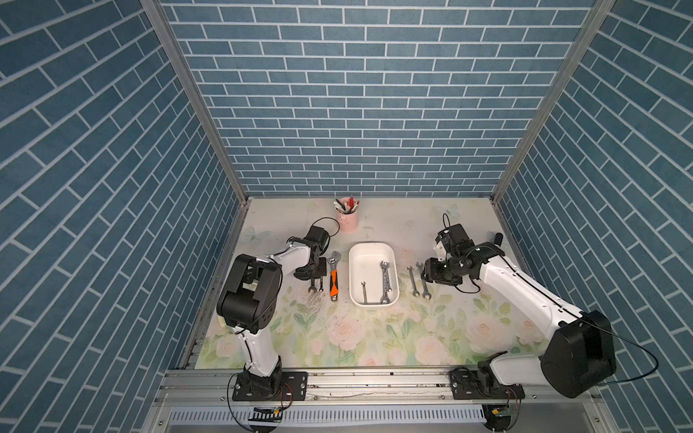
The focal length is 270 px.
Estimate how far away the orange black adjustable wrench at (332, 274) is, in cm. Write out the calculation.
Actual size ≈ 18.6 cm
Edge pixels: (331, 299), (334, 250)
Apparent size = √((334 − 331)² + (299 − 250)²) = 49 px
Distance = focal length × actual size / apparent size = 270 × 18.6 / 49 = 102.5 cm
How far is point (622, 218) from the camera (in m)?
0.673
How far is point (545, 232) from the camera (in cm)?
95.1
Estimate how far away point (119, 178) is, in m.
0.619
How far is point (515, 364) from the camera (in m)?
0.570
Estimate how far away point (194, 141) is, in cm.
91.3
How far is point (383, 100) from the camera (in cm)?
92.0
